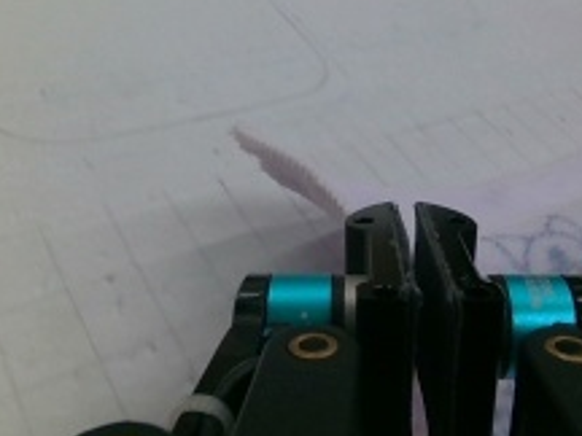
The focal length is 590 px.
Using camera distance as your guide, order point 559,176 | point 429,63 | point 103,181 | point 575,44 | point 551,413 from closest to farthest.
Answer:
point 551,413, point 103,181, point 559,176, point 429,63, point 575,44

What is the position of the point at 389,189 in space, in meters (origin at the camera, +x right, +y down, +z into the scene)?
(0.038, -0.011, 0.223)

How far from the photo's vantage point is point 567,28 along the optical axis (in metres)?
0.368

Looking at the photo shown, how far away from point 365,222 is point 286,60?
0.174 meters

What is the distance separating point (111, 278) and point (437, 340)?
0.115 metres

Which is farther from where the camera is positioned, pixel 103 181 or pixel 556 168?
pixel 556 168

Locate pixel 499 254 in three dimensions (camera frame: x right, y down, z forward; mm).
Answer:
(66, 11, 178)

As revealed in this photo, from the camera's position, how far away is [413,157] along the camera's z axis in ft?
0.792

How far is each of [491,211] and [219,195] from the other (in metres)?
0.102

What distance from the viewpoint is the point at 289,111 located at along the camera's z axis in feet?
0.798

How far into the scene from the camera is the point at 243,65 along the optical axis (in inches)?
10.18

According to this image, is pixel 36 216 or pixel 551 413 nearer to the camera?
pixel 551 413

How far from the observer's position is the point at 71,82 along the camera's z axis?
0.227 metres

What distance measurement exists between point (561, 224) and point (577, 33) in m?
0.239

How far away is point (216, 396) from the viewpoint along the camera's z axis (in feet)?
0.233

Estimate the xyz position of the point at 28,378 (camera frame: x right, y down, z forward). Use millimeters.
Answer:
(-64, 40, 150)

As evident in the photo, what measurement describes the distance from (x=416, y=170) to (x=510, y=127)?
7.1 cm

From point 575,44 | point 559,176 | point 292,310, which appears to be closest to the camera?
point 292,310

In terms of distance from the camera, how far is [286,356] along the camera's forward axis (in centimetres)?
7.0

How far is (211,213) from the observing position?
0.648ft

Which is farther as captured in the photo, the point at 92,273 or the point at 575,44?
the point at 575,44

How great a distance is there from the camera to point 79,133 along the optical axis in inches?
8.25
